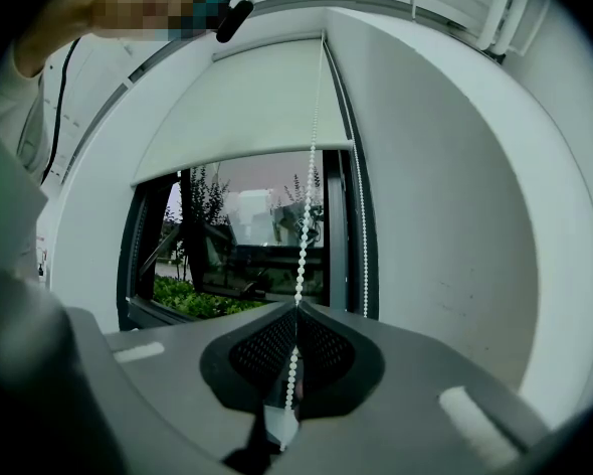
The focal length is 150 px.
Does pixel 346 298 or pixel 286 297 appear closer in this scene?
pixel 346 298

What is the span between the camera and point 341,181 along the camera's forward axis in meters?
0.32

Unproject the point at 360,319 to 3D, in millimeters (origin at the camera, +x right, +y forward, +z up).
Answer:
(35, 76, -46)

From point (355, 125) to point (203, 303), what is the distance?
1051mm

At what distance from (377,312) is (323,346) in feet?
0.66

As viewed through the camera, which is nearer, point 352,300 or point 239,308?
point 352,300

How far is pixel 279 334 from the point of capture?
0.09m

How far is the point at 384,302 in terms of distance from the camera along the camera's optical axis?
8.29 inches

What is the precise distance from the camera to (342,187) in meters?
0.31

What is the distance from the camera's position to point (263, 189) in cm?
56.8

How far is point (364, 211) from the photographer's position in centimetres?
25.8

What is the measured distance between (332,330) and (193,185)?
30.11 inches

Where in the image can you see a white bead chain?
(306,227)

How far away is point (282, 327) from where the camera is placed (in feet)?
0.30

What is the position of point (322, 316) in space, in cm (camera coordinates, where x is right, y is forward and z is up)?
(1.5, 8.5, -4.7)

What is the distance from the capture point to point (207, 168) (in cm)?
57.7

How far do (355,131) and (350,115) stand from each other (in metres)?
0.06

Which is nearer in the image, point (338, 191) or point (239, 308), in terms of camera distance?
point (338, 191)
